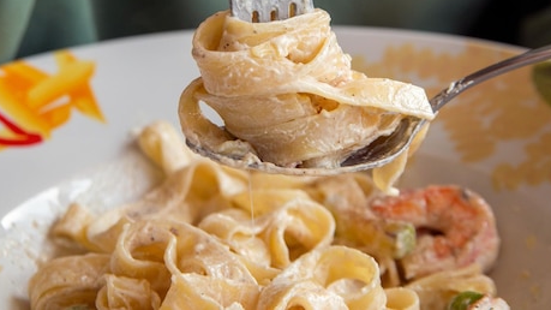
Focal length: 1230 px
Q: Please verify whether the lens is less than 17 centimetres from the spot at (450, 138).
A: no
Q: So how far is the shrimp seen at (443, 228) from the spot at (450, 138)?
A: Around 3.8 centimetres, point to point.
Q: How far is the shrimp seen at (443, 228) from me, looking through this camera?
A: It's about 35.8 centimetres away.
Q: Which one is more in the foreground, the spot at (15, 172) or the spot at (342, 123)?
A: The spot at (342, 123), it seems.
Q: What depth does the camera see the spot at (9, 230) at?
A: The spot at (9, 230) sits about 34.2 centimetres away.
